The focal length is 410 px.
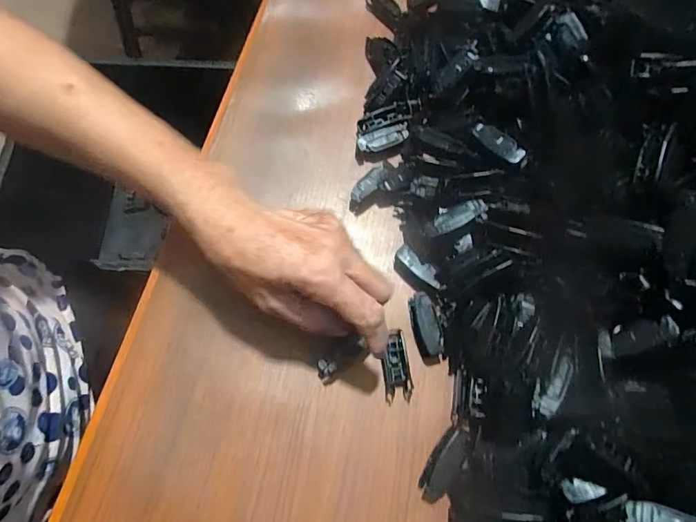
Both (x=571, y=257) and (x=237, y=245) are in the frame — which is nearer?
(x=237, y=245)

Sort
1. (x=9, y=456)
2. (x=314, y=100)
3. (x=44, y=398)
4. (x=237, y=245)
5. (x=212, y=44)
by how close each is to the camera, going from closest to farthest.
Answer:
(x=237, y=245) < (x=9, y=456) < (x=44, y=398) < (x=314, y=100) < (x=212, y=44)

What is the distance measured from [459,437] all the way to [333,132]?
283 mm

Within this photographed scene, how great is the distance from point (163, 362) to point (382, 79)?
1.012 ft

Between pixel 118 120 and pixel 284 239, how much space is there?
0.13 meters

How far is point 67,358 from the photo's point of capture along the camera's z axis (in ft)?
1.22

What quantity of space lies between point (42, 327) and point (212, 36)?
0.82 m

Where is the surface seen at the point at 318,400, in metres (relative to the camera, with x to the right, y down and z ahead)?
(-0.022, 0.104, 0.306)

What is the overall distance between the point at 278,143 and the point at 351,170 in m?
0.07

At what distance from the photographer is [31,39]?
0.27 meters

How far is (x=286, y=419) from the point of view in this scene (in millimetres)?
302

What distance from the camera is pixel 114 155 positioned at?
25.8 centimetres

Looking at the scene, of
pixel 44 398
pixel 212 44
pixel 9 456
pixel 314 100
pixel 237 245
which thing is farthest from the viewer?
pixel 212 44

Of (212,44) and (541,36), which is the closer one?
(541,36)

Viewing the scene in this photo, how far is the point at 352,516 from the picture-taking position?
0.28 m

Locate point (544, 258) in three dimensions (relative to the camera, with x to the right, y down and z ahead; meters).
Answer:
(0.140, -0.002, 0.295)

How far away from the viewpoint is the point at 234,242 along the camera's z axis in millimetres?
249

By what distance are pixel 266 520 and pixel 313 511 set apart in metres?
0.03

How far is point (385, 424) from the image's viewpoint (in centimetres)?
30.3

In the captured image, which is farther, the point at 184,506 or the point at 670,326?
the point at 184,506

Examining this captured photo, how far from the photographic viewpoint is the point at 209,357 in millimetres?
314

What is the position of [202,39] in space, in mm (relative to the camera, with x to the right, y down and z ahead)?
(-336, -511, 954)

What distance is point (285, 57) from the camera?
0.43m
